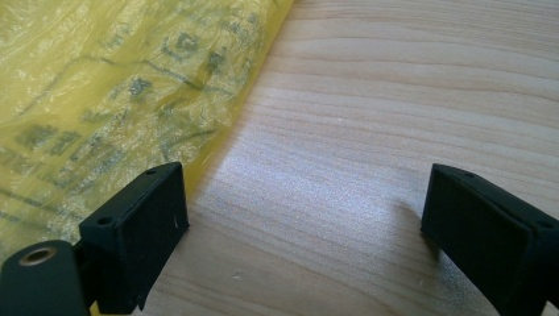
Prompt: Which is further into the scene, the spot at (463, 96) or the spot at (505, 302)?
Response: The spot at (463, 96).

Prompt: The spot at (466, 235) — depth?
Response: 71 millimeters.

Prompt: Distance of the spot at (15, 74) from the lens?
Response: 126 millimeters.

Prompt: Need depth of the spot at (508, 13) from the camera.
Response: 157 millimeters.

